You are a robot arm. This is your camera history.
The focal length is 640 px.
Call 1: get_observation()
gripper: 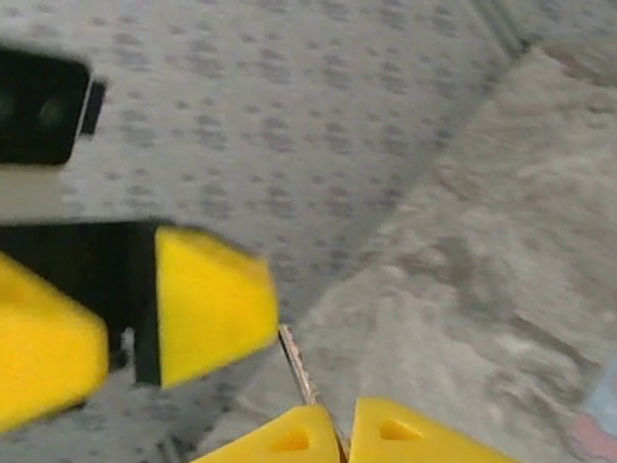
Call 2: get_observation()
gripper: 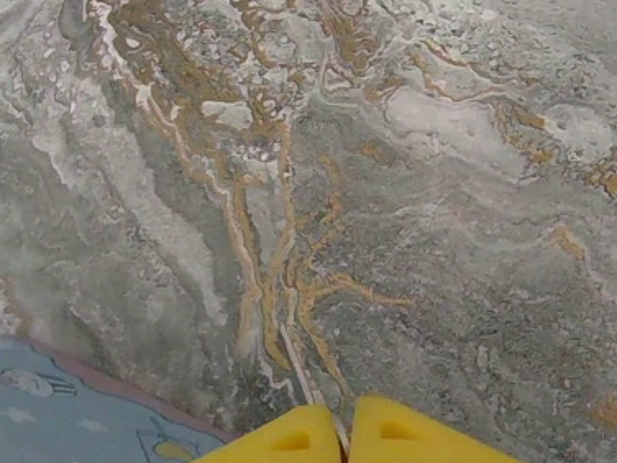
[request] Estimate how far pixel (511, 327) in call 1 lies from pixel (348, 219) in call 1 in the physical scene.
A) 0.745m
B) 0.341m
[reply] B
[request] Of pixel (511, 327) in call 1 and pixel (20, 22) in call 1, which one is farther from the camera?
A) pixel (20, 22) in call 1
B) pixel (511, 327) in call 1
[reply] A
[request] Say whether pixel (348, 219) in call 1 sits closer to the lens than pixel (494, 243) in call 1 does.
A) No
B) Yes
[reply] A
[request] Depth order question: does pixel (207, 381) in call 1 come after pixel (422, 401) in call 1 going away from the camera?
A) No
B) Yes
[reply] B
